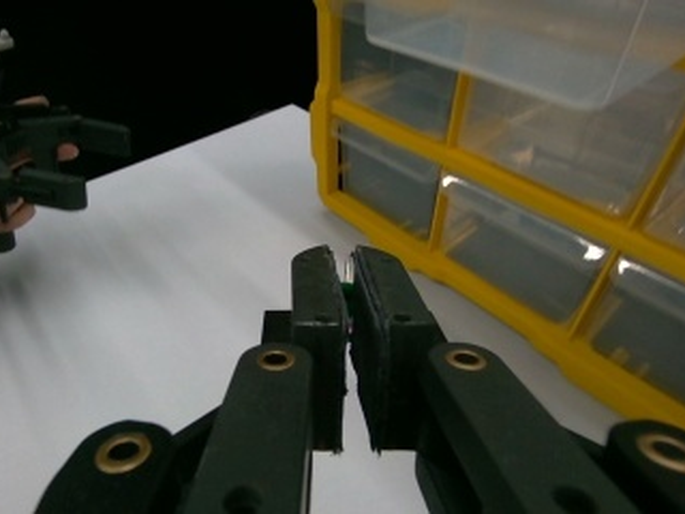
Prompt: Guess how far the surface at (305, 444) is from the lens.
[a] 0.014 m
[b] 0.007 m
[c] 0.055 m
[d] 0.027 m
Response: c

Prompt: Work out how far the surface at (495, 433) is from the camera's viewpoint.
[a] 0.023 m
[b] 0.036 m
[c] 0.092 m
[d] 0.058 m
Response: d

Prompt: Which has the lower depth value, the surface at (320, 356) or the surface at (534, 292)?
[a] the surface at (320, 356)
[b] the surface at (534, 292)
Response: a

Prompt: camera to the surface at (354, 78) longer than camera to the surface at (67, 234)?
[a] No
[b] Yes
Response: a

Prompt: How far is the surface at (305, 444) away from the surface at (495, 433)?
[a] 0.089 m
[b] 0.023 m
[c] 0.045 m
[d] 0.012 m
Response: b

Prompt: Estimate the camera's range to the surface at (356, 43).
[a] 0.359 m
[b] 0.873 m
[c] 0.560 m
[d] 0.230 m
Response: a

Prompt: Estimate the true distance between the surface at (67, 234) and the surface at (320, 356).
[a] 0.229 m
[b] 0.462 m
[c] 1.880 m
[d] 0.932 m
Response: b

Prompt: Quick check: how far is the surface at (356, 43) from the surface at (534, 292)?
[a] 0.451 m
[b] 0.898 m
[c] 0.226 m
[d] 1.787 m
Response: c

